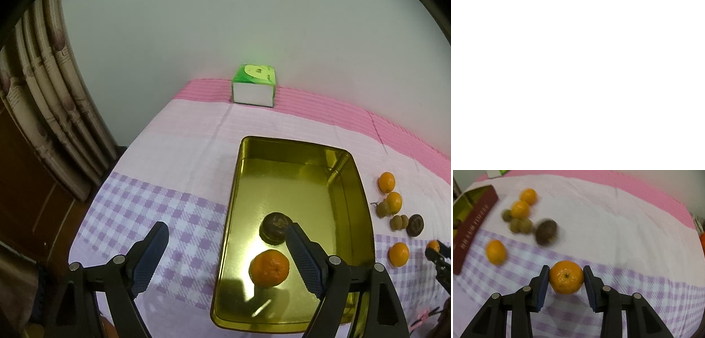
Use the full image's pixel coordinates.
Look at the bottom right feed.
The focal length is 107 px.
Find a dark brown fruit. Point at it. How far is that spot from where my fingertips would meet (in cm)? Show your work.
Where the fingertips would meet: at (566, 270), depth ≈ 12.9 cm
Dark brown fruit: at (546, 231), depth ≈ 14.6 cm
Forward = object depth − fingertip depth = 14.6 − 12.9 = 1.7 cm
Right of the fingertips ≈ -2.7 cm
Down from the fingertips ≈ -4.9 cm
Straight-line distance = √(forward² + right² + down²) = √(1.7² + (-2.7)² + (-4.9)²) = 5.8 cm
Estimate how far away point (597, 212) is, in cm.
20.6
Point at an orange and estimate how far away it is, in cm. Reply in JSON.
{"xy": [566, 277], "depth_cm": 9.8}
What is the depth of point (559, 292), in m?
0.104
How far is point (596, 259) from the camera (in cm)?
15.5
